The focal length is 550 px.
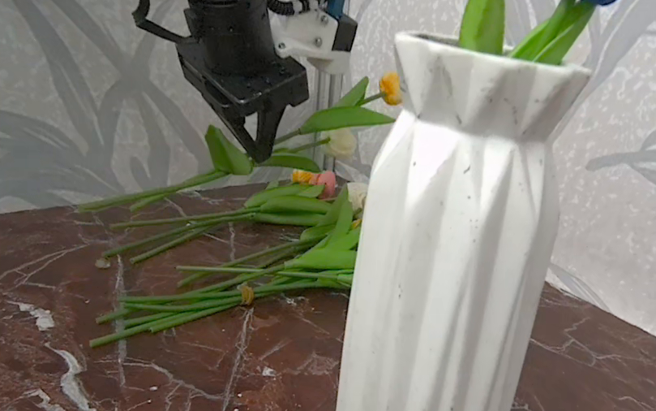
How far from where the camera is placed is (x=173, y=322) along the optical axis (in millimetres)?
463

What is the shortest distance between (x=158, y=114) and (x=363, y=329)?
0.643 metres

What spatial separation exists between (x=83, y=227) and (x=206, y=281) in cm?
16.7

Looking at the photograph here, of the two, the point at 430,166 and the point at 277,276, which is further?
the point at 277,276

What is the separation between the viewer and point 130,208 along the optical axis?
0.656 meters

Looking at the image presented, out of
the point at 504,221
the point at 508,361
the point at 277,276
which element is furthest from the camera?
the point at 277,276

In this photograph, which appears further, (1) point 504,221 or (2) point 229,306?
(2) point 229,306

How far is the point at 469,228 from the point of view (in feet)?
0.609

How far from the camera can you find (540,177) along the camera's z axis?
0.190 meters

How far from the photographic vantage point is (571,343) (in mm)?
488

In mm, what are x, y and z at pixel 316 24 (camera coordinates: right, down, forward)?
(-6, -144, 517)

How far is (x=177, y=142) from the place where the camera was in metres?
0.825

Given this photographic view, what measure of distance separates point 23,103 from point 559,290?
64.5 cm

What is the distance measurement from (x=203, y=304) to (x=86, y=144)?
14.17 inches

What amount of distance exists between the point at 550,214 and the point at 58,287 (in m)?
0.449

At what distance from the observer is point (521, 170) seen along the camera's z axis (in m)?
0.186

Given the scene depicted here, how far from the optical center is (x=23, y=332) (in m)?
0.443

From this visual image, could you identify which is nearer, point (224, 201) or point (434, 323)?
point (434, 323)

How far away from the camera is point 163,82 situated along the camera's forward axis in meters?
0.793

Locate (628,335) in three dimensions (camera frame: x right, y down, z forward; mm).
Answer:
(306, 123, 509)

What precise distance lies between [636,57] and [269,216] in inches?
17.31

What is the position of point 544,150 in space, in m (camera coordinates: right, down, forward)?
(0.079, -0.018, 0.194)

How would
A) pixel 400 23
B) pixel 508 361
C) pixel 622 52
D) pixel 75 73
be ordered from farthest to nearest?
1. pixel 400 23
2. pixel 75 73
3. pixel 622 52
4. pixel 508 361
